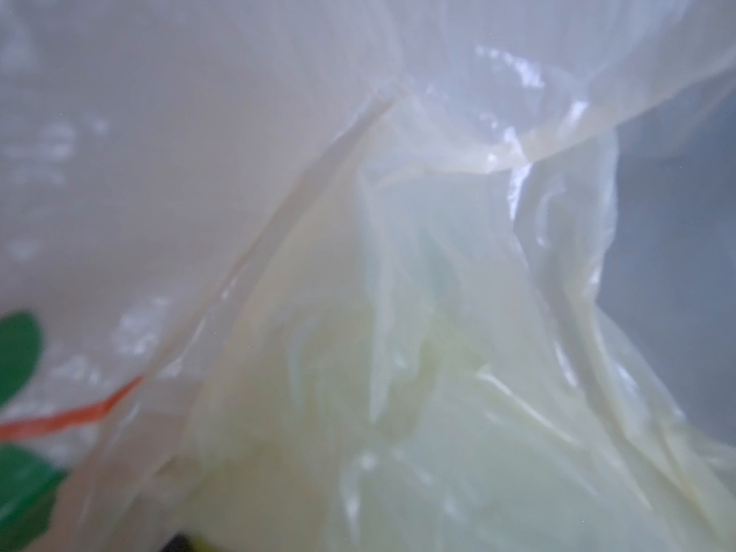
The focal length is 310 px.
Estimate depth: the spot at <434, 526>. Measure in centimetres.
Approx. 8.1 centimetres
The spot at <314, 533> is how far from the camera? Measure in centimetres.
Approx. 16.6 centimetres
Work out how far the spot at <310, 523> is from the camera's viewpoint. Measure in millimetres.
Approx. 167 millimetres
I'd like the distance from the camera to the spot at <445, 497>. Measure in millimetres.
Approx. 68 millimetres
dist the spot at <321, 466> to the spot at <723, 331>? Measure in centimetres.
Approx. 30.2 centimetres
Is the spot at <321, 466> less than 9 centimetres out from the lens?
No
